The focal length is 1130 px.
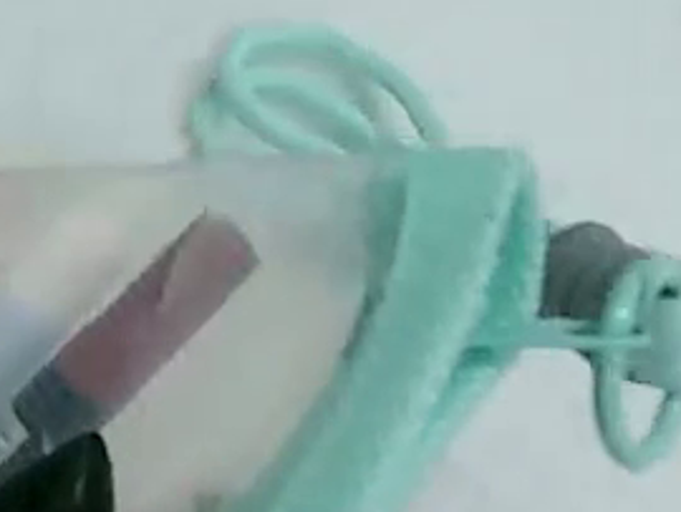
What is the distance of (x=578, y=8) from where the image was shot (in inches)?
9.19

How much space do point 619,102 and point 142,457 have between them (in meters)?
0.114

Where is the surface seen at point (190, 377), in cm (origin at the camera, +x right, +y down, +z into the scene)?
(-2.5, 2.1, 19.1)

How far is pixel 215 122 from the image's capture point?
221mm

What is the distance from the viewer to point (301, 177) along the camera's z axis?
205 mm

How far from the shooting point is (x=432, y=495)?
0.677ft

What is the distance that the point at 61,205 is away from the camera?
0.677ft

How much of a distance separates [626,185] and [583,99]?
0.019m

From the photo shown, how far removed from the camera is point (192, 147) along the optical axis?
21.9cm

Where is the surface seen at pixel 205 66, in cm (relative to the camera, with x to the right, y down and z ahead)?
(-2.6, -3.7, 22.3)

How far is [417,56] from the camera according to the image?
22.8 centimetres

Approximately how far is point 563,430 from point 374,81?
0.246ft

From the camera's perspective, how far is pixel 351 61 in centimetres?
22.7

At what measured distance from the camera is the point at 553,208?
0.222 meters

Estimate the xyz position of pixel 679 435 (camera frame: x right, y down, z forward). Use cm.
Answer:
(6.0, 3.2, 21.2)
